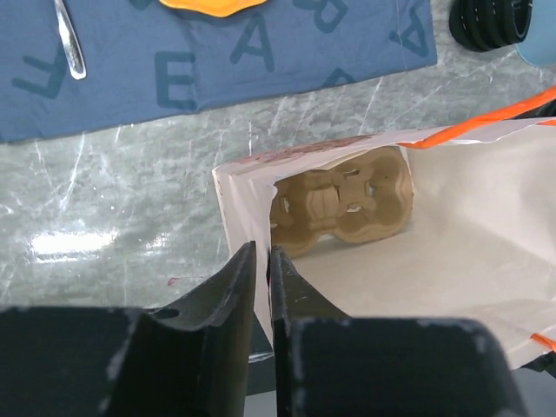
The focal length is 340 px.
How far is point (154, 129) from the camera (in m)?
0.358
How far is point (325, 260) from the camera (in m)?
0.366
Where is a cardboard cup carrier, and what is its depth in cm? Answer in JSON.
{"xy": [343, 204], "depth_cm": 38.4}
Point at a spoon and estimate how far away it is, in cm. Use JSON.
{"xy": [69, 39], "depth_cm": 32.0}
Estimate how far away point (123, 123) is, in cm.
34.7
